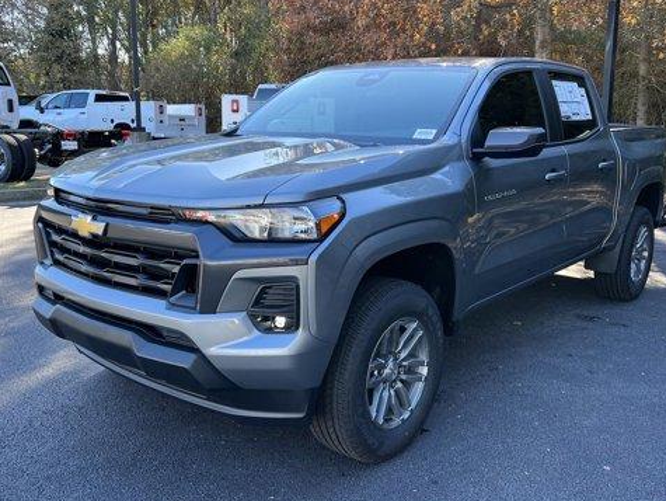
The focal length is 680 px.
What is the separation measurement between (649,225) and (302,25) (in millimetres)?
15022

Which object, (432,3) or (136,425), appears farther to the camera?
(432,3)

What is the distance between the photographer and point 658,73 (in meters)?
16.5

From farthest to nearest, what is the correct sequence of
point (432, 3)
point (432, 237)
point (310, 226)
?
point (432, 3) → point (432, 237) → point (310, 226)

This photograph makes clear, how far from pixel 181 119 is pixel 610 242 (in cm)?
1565

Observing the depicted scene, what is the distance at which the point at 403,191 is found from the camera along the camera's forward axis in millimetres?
3096

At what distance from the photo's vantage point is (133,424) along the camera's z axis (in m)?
3.54

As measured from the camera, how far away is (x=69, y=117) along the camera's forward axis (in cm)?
1928

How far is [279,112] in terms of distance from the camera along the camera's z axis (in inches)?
175

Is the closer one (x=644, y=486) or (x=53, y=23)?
(x=644, y=486)

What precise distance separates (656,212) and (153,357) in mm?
4961

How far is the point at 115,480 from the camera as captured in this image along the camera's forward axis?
3.05 meters

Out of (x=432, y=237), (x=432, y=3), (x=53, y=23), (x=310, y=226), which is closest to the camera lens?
(x=310, y=226)

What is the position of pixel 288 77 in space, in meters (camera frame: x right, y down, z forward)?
(-1.45, -5.58, 21.84)

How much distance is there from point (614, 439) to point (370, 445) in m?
1.31

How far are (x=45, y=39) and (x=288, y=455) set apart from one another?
31.8 metres

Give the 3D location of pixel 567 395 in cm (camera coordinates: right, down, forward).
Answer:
(134, 83, 394)

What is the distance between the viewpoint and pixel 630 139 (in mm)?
5422

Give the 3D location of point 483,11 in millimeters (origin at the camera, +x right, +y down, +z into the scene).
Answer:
(3214, -5107, 14405)

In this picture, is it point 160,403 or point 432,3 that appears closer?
point 160,403

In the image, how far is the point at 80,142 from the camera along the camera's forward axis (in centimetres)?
1633

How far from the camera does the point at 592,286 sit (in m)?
6.14

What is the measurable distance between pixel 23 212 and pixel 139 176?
24.8 ft
